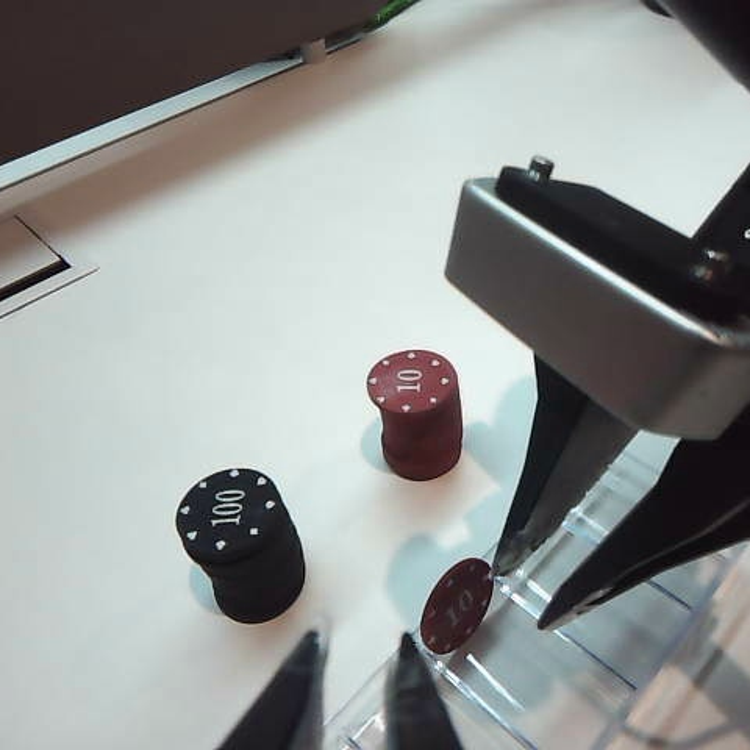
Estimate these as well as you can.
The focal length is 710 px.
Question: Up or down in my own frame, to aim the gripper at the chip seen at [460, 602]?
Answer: down

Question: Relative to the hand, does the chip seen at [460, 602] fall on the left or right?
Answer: right

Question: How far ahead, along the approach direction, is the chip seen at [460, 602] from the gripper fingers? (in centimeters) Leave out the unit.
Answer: 12.9

